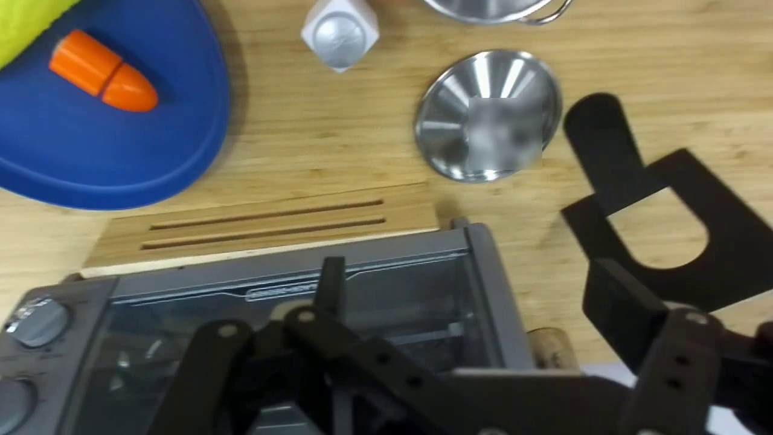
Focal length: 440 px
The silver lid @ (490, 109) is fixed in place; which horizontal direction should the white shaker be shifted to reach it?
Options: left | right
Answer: right
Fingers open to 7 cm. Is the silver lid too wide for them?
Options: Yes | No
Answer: Yes
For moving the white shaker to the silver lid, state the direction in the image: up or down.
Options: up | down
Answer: down
